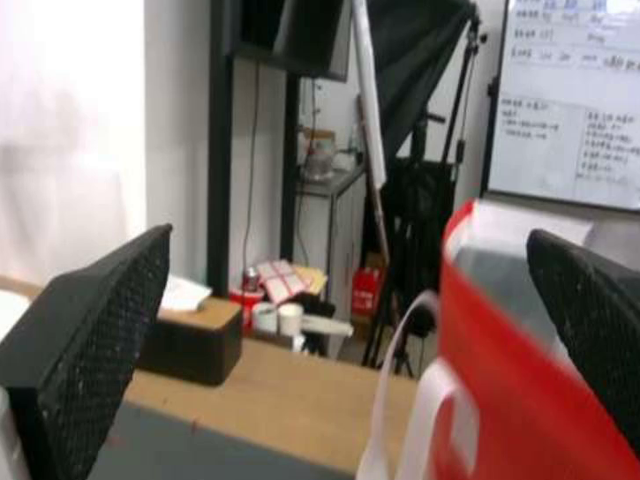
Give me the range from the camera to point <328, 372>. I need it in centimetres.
About 76.0 centimeters

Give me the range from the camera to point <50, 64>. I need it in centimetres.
About 82.0 centimeters

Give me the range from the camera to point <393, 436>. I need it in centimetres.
About 62.8 centimeters

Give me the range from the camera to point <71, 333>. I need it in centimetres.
About 7.5 centimeters

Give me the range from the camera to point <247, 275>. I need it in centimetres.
About 129.2 centimeters

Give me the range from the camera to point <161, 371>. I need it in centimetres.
About 69.4 centimeters

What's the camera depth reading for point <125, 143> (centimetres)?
About 81.5 centimeters

